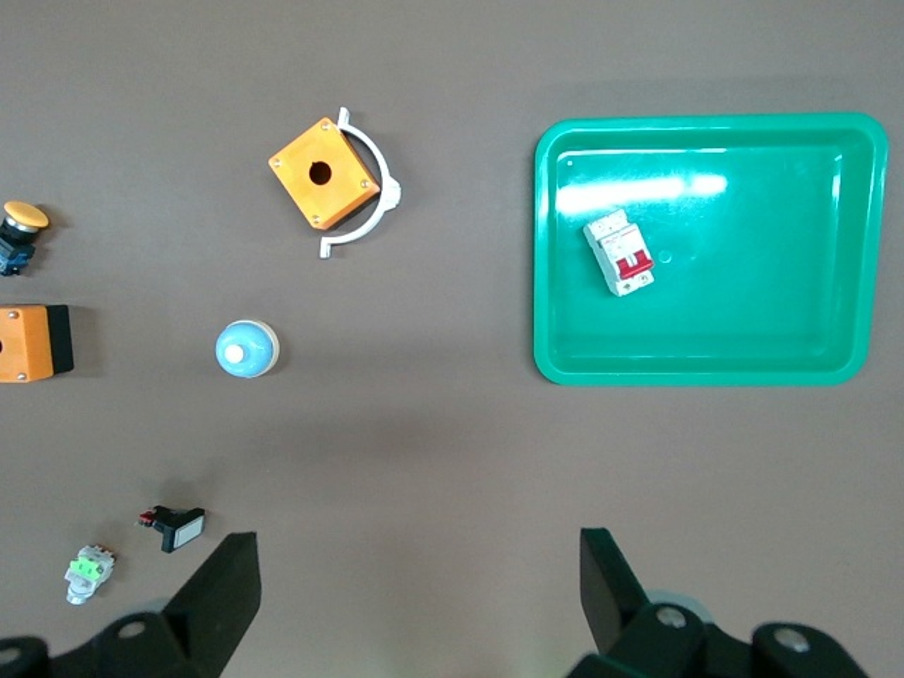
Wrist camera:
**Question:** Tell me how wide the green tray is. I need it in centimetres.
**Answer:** 33.2

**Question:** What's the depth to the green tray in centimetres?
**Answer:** 54.8

